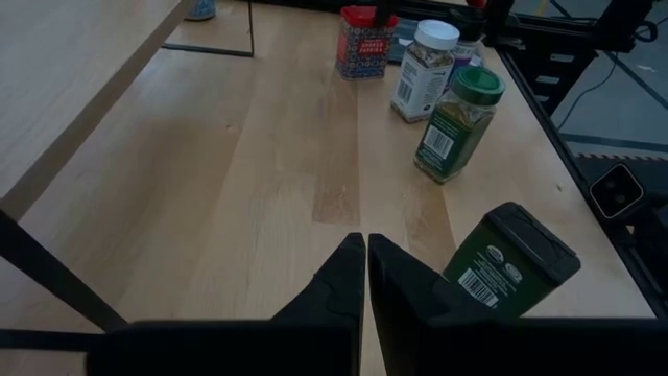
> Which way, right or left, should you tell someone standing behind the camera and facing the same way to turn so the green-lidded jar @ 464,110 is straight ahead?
right
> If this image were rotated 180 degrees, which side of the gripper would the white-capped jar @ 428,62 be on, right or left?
left
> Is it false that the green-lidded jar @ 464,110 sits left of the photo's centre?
yes
